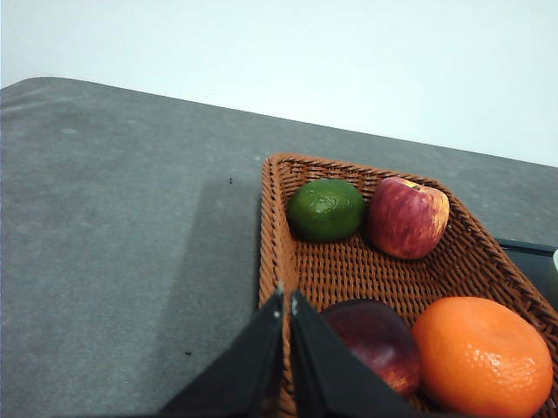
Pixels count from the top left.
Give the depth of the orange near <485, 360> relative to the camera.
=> 20.9 centimetres, roughly.
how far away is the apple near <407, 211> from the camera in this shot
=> It's 34.0 centimetres away.
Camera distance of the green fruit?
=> The depth is 34.3 centimetres.
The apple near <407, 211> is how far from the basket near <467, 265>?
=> ~6.7 centimetres
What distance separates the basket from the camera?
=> Looks like 33.6 centimetres.
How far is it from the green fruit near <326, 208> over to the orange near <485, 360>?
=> About 17.2 centimetres.
